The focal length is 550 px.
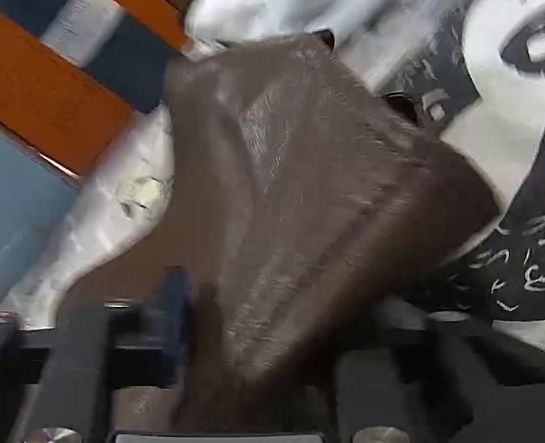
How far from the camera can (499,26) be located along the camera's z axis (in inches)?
6.77

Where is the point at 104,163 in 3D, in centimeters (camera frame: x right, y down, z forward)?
(-16.1, -5.4, 51.8)

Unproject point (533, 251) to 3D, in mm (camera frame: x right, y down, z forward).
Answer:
(64, 9, 127)

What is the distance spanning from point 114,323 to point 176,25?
0.467 metres

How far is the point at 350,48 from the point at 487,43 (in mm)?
84

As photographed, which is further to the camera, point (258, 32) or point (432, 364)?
point (258, 32)

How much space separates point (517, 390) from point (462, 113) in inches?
4.65

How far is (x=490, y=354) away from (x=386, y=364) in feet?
0.059

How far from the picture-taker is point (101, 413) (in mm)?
64

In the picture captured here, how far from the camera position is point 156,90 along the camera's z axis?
1.566 ft

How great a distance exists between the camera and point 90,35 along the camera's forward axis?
1.419 ft

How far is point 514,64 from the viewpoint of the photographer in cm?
15.9

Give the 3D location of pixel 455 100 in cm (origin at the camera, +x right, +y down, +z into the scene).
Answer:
(6.1, -3.8, 17.4)

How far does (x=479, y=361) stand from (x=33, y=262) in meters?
0.498

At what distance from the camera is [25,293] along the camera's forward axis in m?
0.474

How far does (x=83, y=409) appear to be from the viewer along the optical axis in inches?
2.53

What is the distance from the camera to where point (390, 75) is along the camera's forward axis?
0.689 feet

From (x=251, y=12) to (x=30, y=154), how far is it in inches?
12.23

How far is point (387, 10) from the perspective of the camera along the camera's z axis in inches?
9.26
